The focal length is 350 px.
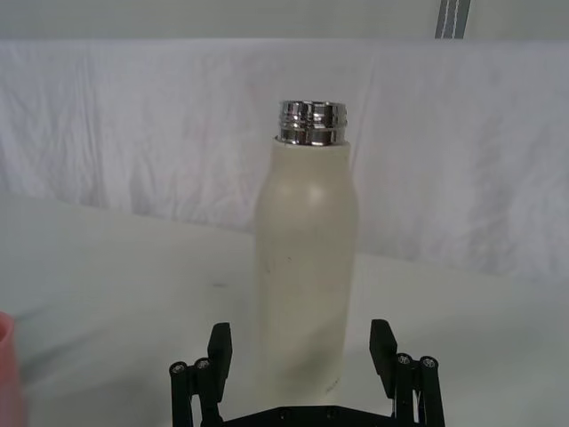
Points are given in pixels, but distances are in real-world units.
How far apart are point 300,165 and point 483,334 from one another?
0.31 metres

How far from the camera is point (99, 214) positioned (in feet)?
2.14

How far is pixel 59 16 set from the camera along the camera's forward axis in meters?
0.89

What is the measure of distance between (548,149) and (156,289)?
0.55m

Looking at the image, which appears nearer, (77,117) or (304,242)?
(304,242)

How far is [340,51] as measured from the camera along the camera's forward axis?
0.51m

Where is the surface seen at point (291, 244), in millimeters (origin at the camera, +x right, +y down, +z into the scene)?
(2, 14, 202)

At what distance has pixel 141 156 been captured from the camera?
682 millimetres

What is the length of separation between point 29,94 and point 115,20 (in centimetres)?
28.4

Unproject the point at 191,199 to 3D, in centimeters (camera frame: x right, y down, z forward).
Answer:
(-18.6, -3.8, 67.9)

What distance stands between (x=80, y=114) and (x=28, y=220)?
0.23 m

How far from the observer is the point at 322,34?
2.387 ft

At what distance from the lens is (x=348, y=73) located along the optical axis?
0.52 metres

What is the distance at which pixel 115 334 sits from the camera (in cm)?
34.8

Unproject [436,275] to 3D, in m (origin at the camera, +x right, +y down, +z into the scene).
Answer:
(0.210, 0.079, 0.489)

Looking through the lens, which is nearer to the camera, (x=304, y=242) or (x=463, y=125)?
(x=304, y=242)

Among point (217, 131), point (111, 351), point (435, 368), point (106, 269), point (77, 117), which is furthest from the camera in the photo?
point (77, 117)

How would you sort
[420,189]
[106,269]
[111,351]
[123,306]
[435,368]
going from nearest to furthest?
[435,368] → [111,351] → [123,306] → [106,269] → [420,189]

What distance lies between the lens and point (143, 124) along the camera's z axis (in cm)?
65.9

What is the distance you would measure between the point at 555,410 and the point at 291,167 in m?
0.29

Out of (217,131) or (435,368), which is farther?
(217,131)

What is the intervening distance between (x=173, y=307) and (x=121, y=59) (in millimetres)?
490

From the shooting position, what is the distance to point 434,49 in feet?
1.58
